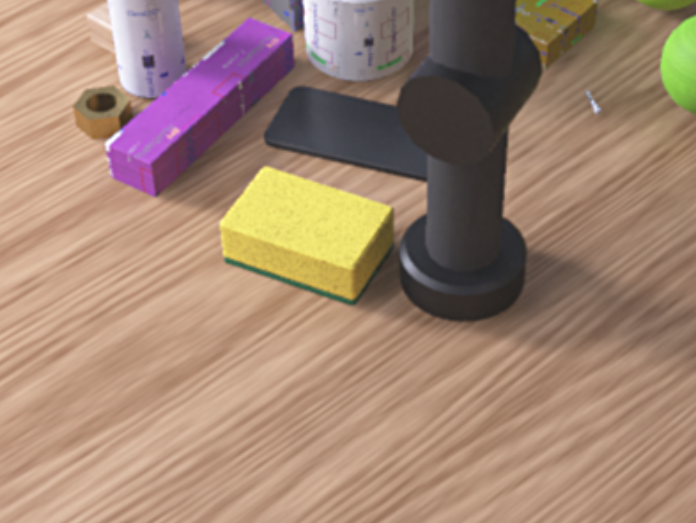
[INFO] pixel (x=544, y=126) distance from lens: 124.8 centimetres
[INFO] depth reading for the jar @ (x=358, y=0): 122.9 centimetres
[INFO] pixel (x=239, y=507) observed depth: 99.5 centimetres
